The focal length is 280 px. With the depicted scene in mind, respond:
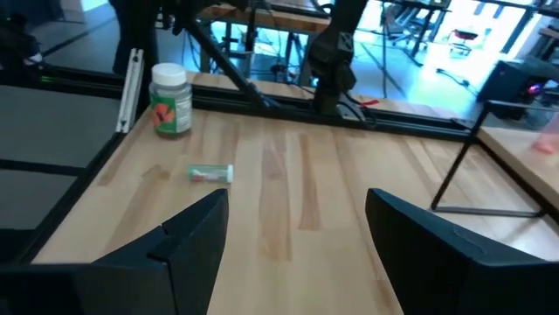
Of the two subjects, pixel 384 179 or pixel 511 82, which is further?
pixel 511 82

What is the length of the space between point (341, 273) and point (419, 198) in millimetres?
214

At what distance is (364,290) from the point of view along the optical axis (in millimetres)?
317

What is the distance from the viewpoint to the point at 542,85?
2.720 m

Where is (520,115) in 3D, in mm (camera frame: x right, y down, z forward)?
(2486, -404, 2867)

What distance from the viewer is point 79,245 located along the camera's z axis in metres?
0.307

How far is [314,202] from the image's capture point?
417 millimetres

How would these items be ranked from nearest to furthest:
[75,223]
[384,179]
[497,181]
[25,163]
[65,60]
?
[75,223] → [384,179] → [497,181] → [25,163] → [65,60]

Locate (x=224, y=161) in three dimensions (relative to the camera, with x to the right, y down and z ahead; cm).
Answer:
(-8.7, 1.1, 46.1)

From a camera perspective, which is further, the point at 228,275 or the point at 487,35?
the point at 487,35

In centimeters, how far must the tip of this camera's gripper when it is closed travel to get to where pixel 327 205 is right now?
31.8

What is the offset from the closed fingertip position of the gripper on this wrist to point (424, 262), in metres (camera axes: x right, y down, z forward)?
(0.028, 0.009, -0.036)

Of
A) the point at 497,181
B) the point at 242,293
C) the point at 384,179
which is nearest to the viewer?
the point at 242,293

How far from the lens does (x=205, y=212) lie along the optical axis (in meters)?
0.081

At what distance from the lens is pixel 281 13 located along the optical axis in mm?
1472

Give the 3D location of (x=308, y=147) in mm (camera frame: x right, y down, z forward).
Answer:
(58, -13, 531)

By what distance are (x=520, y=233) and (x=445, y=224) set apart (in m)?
0.494

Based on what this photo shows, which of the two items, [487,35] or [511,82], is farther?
[487,35]

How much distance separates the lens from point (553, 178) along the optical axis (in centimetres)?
29.3

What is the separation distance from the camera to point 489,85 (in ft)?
9.985

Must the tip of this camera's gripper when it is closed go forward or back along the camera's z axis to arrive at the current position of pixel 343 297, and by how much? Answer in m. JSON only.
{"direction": "forward", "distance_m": 0.199}

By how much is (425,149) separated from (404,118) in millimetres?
95

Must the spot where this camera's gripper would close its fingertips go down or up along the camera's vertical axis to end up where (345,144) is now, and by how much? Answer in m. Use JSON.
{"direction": "up", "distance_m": 0.038}

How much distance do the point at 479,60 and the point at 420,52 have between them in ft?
2.792

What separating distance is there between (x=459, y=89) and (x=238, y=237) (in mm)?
3839

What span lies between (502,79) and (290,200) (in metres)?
3.493

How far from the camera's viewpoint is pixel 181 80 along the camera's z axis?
0.435 metres
